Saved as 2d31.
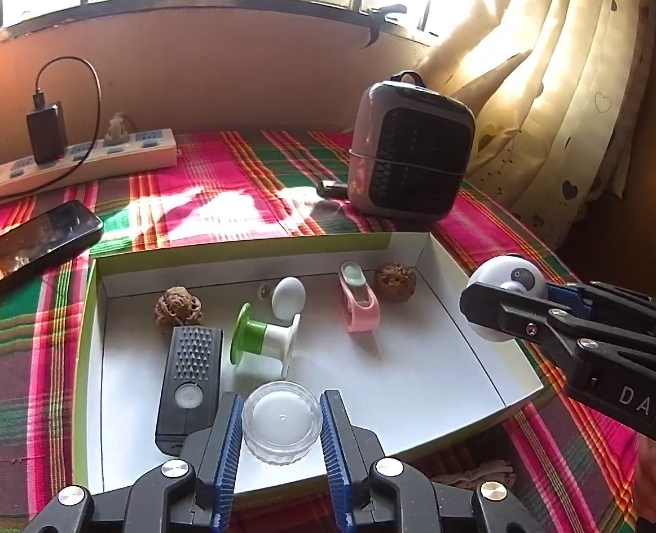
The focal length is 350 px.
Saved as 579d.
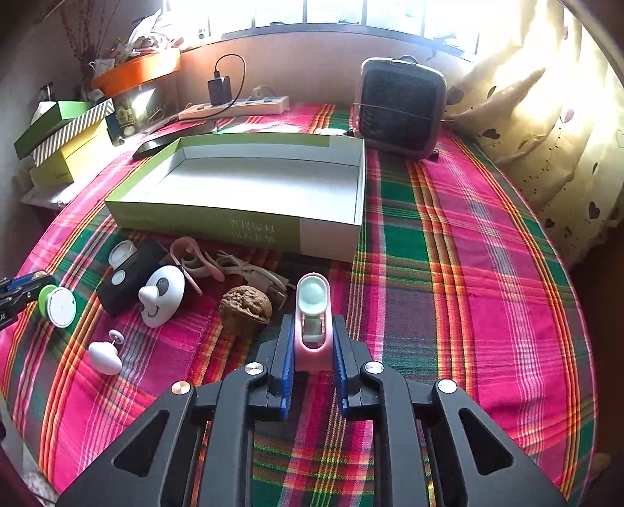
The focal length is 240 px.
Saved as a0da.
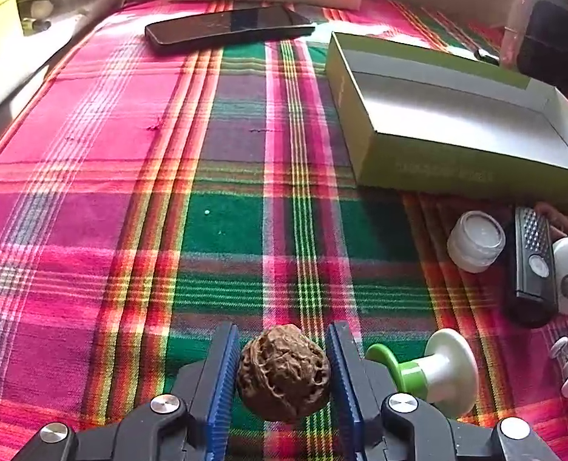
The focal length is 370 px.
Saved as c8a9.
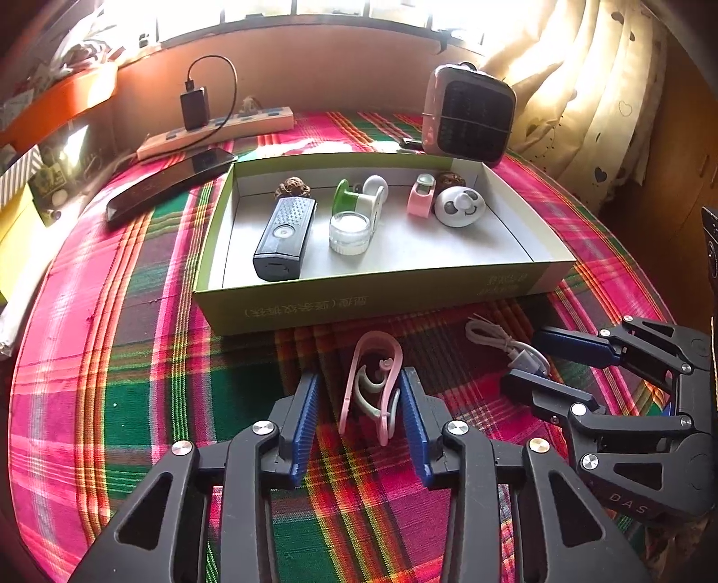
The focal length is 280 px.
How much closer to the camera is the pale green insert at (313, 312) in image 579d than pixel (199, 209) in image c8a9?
0.096 m.
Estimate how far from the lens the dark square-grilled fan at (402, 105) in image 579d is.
About 0.233 m.
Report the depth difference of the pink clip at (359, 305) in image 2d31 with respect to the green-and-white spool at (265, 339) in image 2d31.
About 0.037 m.
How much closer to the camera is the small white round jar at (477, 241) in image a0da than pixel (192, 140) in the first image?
0.271 m.
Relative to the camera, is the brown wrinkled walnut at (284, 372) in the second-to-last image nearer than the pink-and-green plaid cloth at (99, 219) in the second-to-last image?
Yes.
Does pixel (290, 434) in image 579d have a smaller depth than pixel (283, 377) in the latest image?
Yes.
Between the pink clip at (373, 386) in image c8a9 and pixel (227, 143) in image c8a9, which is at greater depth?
Pixel (227, 143) in image c8a9.
